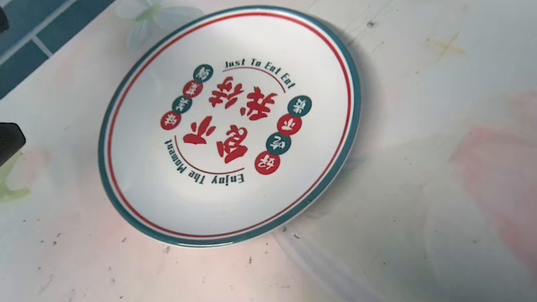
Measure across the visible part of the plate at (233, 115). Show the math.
Actual size ≈ 19.6 cm
Opposite edges: (120, 212), (340, 41)
Apparent size = sqrt((340 - 120)^2 + (212 - 41)^2) = 279 px
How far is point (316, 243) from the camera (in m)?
0.218
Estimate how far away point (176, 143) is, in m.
0.273
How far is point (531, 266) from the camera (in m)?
0.184
